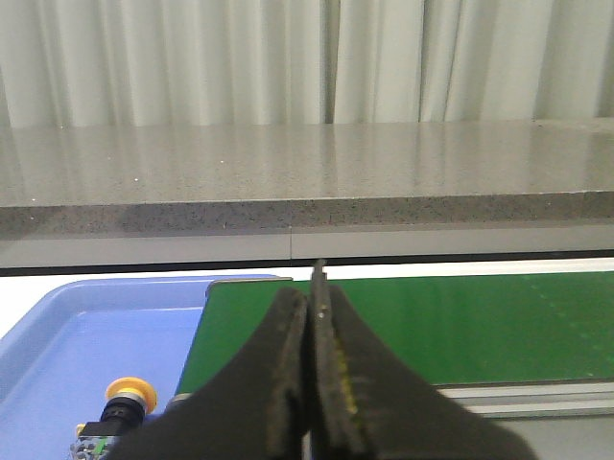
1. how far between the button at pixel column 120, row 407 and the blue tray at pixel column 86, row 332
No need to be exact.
166 millimeters.
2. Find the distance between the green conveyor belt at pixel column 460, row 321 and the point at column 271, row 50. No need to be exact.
942 millimeters.
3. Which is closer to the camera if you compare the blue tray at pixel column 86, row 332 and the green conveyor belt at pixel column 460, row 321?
The green conveyor belt.
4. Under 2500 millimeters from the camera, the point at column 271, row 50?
Yes.
